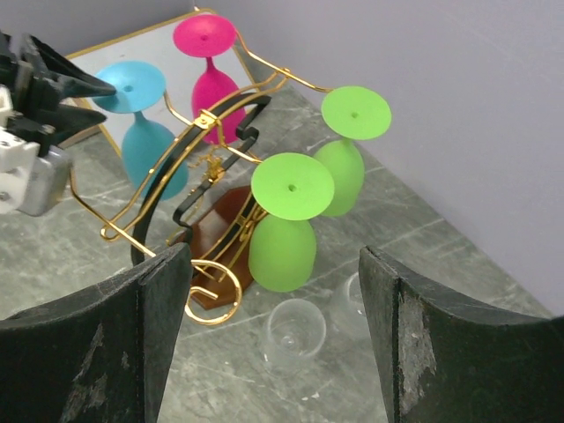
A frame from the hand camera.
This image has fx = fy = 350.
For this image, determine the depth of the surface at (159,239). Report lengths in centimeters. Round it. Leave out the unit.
56
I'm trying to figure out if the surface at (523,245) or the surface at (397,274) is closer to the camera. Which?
surface at (397,274)
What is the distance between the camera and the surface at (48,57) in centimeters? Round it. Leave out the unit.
26
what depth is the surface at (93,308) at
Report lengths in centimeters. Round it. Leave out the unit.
8
